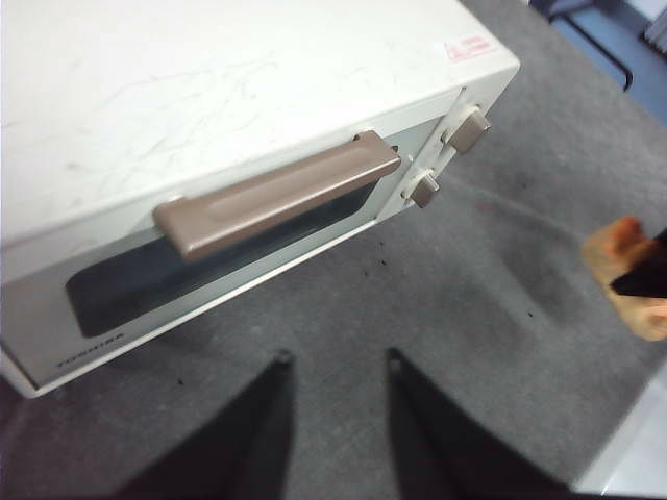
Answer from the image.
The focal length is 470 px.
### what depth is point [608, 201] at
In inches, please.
About 25.2 in.

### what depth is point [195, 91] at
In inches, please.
About 9.2 in.

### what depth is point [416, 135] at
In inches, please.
About 13.2 in.

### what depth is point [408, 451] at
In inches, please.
About 3.7 in.

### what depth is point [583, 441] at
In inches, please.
About 17.3 in.

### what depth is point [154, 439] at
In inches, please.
About 13.2 in.

